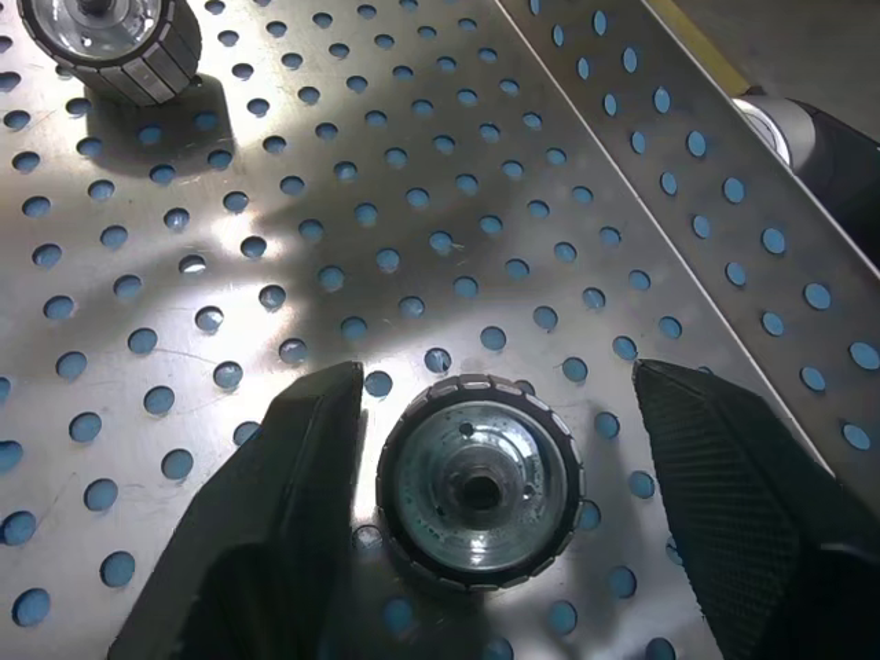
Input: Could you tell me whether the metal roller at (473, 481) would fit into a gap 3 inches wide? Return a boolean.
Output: True
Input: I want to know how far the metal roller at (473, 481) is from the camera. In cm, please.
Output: Roughly 9.3 centimeters.
